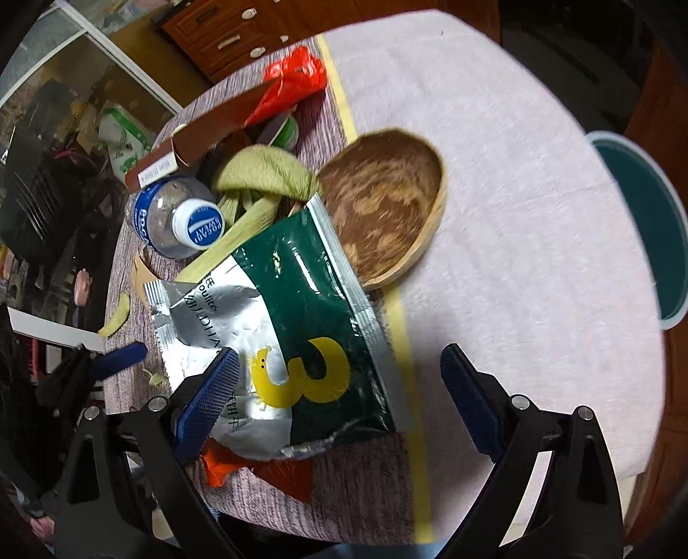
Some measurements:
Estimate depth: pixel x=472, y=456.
4.1 inches

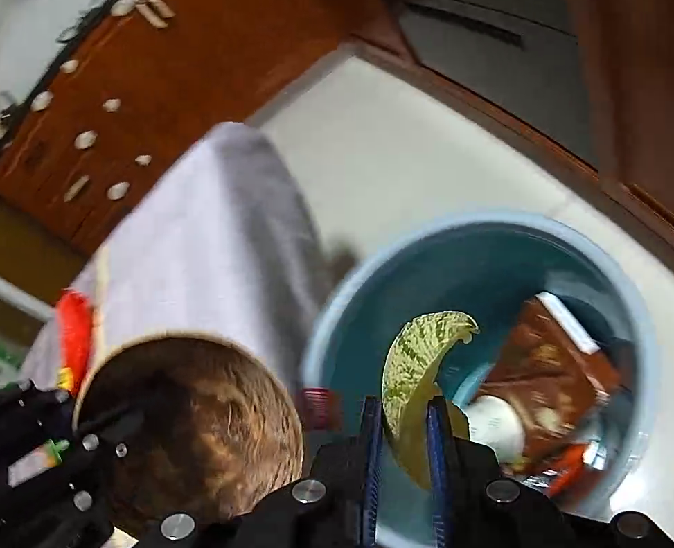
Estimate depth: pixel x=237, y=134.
21.2 inches

